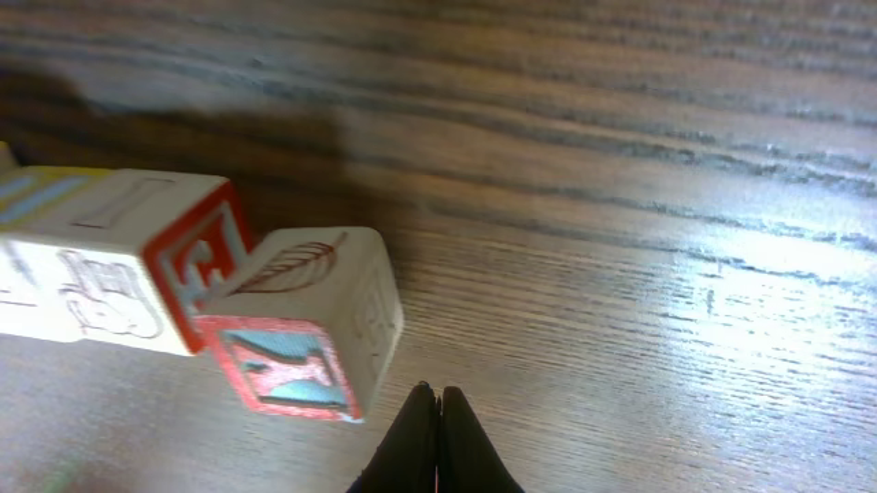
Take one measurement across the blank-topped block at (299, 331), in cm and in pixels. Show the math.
True size ≈ 4.1 cm
Endpoints: (299, 229), (299, 415)
Apparent size = 415 − 229 = 186 px
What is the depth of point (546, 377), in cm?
11.6
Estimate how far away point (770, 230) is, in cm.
8.0
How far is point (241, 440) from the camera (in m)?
0.179
